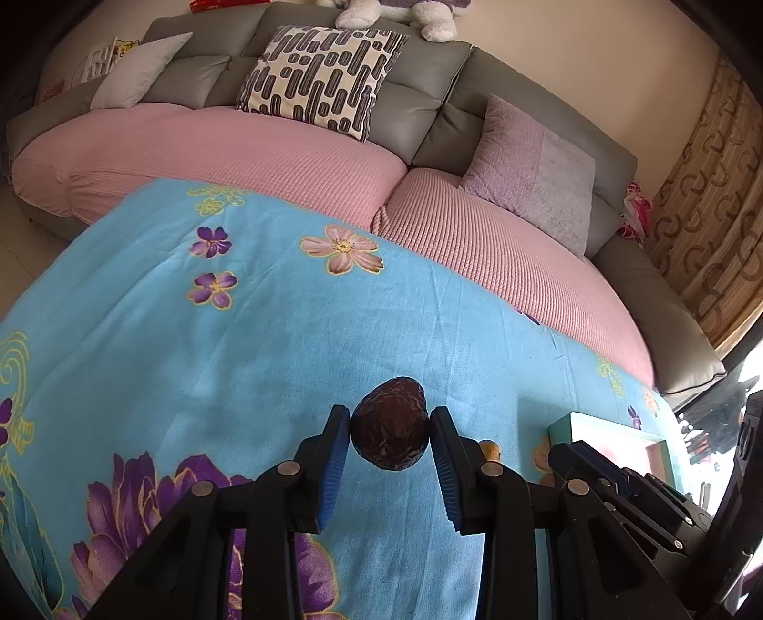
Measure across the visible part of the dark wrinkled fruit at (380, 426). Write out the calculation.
Actual span ≈ 3.2 cm
Edges: (350, 432), (428, 418)
Span in the image = √((428 − 350)² + (432 − 418)²) = 79 px
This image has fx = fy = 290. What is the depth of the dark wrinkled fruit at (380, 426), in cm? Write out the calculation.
Distance from the camera = focal length × actual span / span in the image = 290 × 3.2 / 79 = 11.7 cm
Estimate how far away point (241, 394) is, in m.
0.168
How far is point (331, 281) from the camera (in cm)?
26.0
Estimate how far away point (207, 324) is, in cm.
18.5
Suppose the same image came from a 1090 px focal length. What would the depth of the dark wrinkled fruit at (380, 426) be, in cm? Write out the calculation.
Distance from the camera = focal length × actual span / span in the image = 1090 × 3.2 / 79 = 44.2 cm
